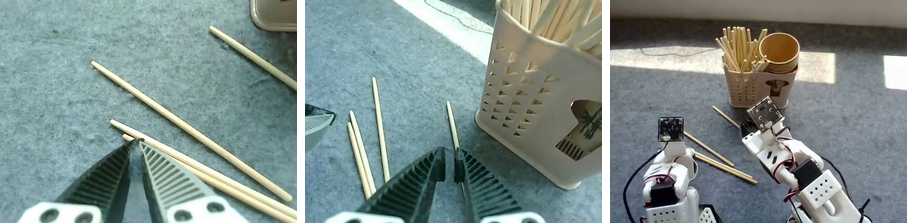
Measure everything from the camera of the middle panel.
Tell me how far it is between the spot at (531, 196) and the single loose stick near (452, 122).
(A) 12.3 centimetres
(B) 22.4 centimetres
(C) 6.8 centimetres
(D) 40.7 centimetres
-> (A) 12.3 centimetres
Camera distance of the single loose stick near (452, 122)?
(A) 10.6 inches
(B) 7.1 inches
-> (A) 10.6 inches
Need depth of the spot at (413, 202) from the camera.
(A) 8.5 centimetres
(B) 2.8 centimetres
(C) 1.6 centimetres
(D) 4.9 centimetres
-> (A) 8.5 centimetres
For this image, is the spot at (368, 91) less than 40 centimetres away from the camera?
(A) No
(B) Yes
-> (B) Yes
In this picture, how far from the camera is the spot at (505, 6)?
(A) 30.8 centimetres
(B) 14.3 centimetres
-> (B) 14.3 centimetres
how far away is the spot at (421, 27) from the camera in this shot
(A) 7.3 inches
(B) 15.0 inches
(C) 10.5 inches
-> (B) 15.0 inches
